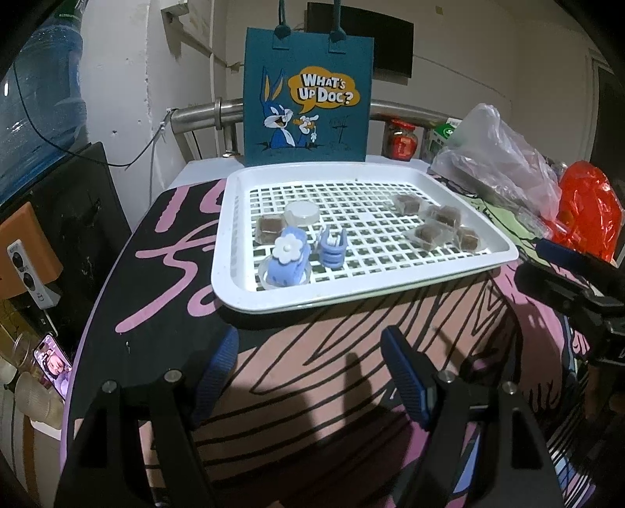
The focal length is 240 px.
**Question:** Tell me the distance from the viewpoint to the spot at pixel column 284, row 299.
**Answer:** about 14.4 centimeters

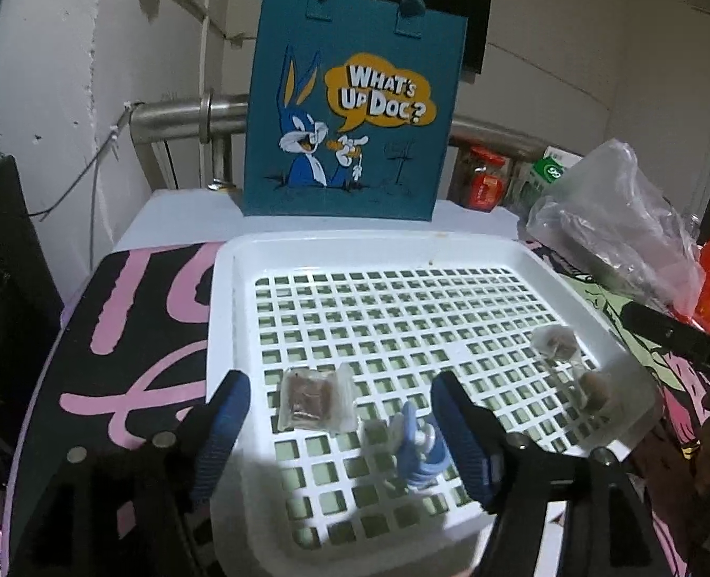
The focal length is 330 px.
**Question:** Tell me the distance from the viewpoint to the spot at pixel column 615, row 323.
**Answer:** about 29.3 centimeters

